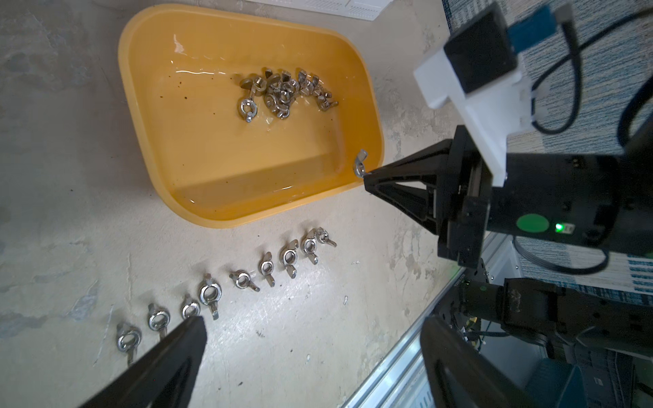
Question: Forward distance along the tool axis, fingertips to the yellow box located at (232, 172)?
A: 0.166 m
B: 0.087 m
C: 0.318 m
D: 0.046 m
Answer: A

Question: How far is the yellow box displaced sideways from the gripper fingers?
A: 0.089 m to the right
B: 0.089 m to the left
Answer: B

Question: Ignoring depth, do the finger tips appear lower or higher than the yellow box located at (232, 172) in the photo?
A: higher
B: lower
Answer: B

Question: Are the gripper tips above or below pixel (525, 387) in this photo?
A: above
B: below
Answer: A

